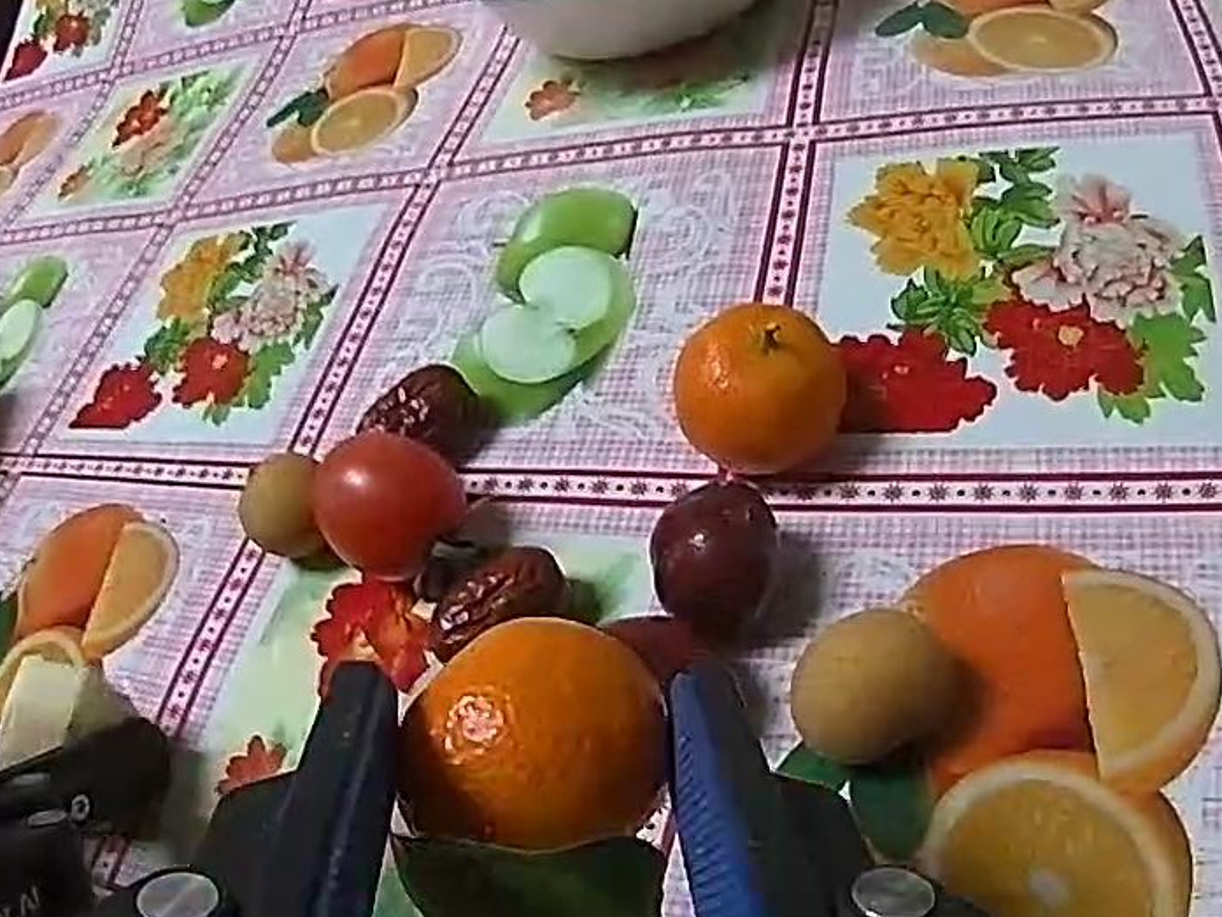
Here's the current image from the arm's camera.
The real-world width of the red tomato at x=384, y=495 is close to 3.1 cm.
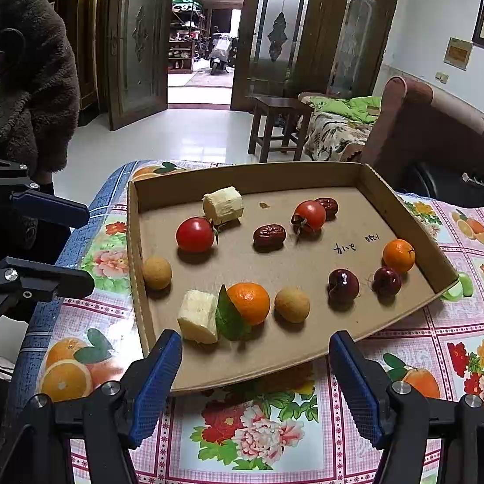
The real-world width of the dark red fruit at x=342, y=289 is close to 2.7 cm.
